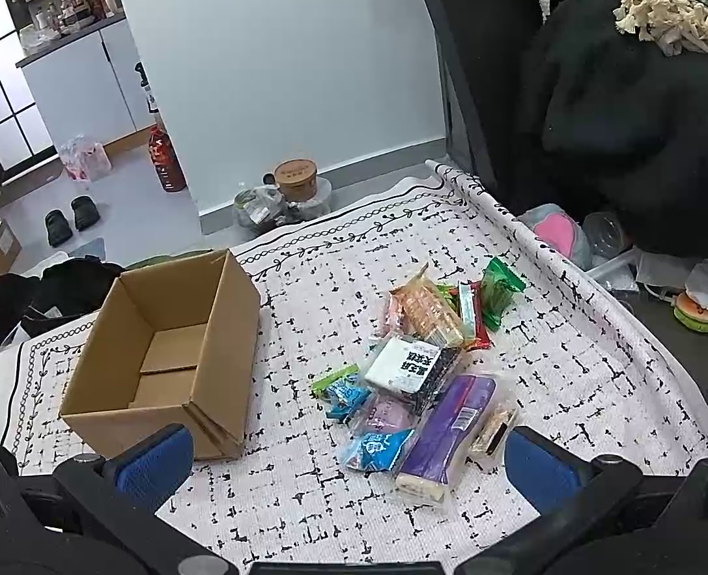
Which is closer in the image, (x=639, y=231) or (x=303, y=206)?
(x=639, y=231)

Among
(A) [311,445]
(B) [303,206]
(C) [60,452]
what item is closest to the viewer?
(A) [311,445]

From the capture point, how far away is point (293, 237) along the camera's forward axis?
0.651 meters

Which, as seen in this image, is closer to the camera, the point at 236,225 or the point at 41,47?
the point at 236,225

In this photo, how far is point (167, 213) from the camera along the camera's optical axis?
5.807 ft

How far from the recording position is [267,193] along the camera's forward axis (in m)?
1.465

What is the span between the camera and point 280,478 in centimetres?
39.5

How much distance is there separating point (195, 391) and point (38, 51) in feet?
8.425

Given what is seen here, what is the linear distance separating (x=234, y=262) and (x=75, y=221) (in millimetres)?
1819

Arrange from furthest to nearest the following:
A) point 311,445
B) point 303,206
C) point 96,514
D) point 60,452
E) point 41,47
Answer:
point 41,47, point 303,206, point 60,452, point 311,445, point 96,514

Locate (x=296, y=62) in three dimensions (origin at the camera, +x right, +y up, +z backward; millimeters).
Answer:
(-173, 694, -1379)

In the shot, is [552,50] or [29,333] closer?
[552,50]

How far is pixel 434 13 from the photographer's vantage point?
50.6cm

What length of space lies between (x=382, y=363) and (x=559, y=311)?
190 millimetres

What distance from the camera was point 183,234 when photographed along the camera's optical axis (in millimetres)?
1628

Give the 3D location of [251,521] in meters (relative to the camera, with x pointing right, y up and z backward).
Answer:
(-0.085, -0.194, -0.366)

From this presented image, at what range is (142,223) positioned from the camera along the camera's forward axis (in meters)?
1.760

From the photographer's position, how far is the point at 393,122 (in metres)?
1.601

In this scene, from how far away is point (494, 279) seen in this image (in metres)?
0.465

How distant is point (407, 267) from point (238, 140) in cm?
110.5

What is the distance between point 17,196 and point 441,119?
2496 mm

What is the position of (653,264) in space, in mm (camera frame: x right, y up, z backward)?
(331, 29, -465)

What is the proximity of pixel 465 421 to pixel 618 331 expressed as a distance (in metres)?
0.157
